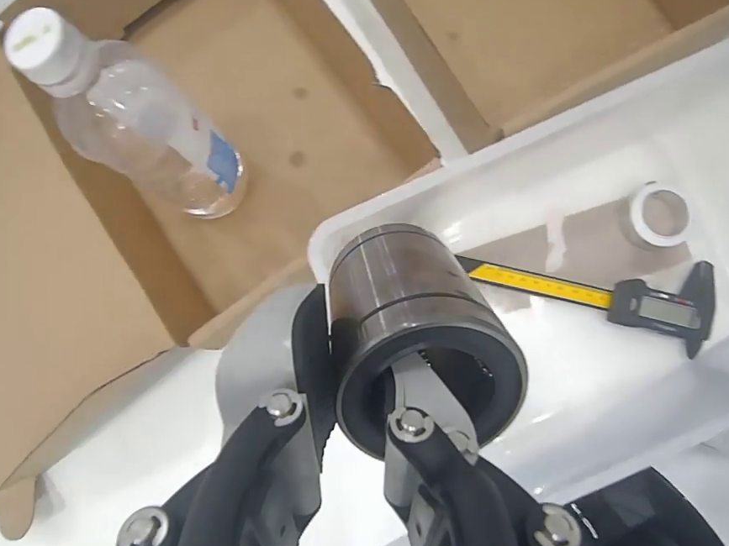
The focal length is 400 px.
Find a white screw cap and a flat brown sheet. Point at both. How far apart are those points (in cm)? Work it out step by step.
White screw cap: pixel (37, 48), depth ≈ 16.2 cm
Flat brown sheet: pixel (573, 235), depth ≈ 30.9 cm
Gap in the image plane ≈ 31.4 cm
Depth gap = 30.9 - 16.2 = 14.7 cm
Total distance = sqrt(gap in the image plane^2 + depth gap^2) = sqrt(31.4^2 + 14.7^2) = 34.7 cm
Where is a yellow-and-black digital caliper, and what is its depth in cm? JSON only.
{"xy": [649, 308], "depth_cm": 28.5}
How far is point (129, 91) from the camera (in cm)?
20.0
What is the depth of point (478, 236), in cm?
31.8
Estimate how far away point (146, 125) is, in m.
0.21
